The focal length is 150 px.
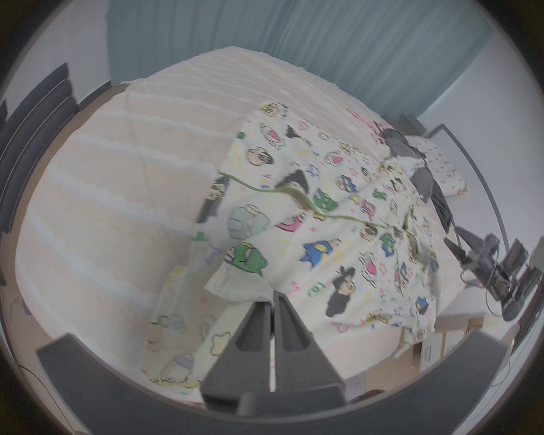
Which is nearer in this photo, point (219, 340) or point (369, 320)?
point (219, 340)

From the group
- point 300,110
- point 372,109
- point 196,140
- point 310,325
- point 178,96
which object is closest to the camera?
point 310,325

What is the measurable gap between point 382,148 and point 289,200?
21.95 inches

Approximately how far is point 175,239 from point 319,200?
0.617 feet

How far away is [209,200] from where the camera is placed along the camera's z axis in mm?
157

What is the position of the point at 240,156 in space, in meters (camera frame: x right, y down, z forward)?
(-0.042, -0.083, 0.191)

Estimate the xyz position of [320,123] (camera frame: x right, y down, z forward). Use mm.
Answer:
(131, -249, 339)

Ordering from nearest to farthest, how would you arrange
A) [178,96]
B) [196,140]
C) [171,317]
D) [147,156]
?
[171,317] < [147,156] < [196,140] < [178,96]

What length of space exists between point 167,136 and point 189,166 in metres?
0.077

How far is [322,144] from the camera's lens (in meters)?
0.282

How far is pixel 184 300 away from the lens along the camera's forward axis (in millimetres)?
107

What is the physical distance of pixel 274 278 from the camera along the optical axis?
137mm

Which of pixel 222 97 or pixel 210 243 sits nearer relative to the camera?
pixel 210 243

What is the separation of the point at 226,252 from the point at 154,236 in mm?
76

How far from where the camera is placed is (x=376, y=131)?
54.8cm

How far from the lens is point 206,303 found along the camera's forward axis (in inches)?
4.39

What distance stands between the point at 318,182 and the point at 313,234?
8.9 centimetres

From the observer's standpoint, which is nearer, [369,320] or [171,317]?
[171,317]

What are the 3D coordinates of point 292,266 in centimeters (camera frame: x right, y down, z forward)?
(2.2, 5.1, 14.9)

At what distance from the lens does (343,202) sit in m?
0.216

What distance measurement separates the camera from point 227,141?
0.204 meters

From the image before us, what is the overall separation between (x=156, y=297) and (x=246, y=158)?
0.192 m

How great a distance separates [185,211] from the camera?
143 millimetres
